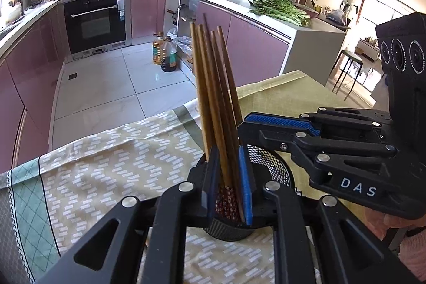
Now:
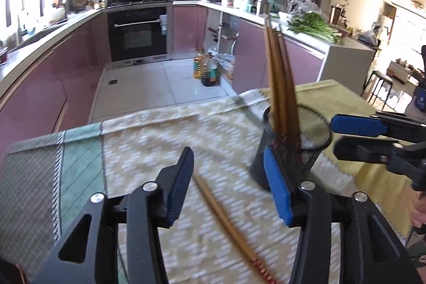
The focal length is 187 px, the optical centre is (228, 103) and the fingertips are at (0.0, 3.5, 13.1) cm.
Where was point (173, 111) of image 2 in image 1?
[106, 138]
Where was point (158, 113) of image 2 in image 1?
[91, 141]
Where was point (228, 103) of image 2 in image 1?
[170, 118]
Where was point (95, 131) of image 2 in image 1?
[35, 170]
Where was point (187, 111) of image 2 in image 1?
[122, 136]
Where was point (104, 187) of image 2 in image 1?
[53, 237]
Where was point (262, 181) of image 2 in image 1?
[208, 230]
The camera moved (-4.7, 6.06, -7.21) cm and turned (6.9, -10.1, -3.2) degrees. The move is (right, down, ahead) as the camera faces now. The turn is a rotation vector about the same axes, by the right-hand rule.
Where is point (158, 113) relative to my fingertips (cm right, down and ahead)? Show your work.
In image 1: (91, 141)
Lens distortion: too large to triangulate
Depth ≈ 32.5 cm
Right of the camera ≈ -12.7 cm
Down from the camera ≈ 1.8 cm
From the fingertips = (right, down, depth) - fingertips = (-12.7, 1.8, 32.5) - (0.0, 3.5, 13.1) = (-12.7, -1.7, 19.4) cm
Is that point where the fingertips would close? no
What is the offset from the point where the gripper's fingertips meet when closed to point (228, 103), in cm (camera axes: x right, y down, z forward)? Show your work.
In image 1: (170, 118)
Lens distortion: small
With the camera's turn undone = (170, 118) rotated by (-6.9, 10.1, 3.2) degrees = (203, 138)
Parallax in y = 138 - 103 = 35 px
Pixels from centre = 138 - 103 = 35 px
Depth = (focal length * move down - pixels from centre * move ahead) / parallax = (187 * 6.06 - 35 * (-7.21)) / 35 = (1133.22 - (-252.35)) / 35 = 1385.57 / 35 = 39.6 cm
Right of the camera = (x - centre x) * depth / focal length = (228 - 228) * 39.6 / 187 = 0.0 cm
Down from the camera = (y - centre y) * depth / focal length = (103 - 103) * 39.6 / 187 = 0.0 cm
From the fingertips = (right, down, depth) - fingertips = (0.0, 0.0, 39.6) - (0.0, 3.5, 13.1) = (0.0, -3.5, 26.5) cm
Is that point where the fingertips would close? no
